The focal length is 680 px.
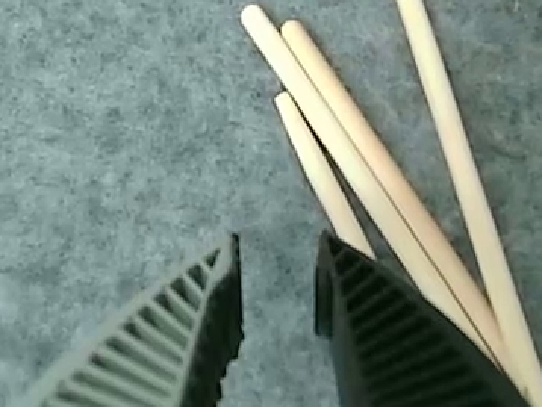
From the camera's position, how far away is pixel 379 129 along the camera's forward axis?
0.159 m

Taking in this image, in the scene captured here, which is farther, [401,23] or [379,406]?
[401,23]

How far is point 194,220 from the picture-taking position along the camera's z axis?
6.24 inches

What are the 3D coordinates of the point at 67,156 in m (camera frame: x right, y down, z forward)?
(-0.047, -0.011, 0.161)

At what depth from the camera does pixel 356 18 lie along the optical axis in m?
0.161

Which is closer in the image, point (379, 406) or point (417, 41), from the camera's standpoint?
point (379, 406)

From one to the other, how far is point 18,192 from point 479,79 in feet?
0.362

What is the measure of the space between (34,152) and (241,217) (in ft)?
0.164

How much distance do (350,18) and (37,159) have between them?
3.16 inches

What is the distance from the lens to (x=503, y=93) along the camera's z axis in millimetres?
158

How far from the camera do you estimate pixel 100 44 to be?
6.43 inches

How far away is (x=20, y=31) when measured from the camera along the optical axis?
0.165 m

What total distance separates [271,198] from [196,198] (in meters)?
0.017

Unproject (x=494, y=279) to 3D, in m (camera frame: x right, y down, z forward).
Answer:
(0.051, 0.017, 0.153)

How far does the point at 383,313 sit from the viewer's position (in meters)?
0.107

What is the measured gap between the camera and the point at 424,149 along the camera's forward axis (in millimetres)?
158
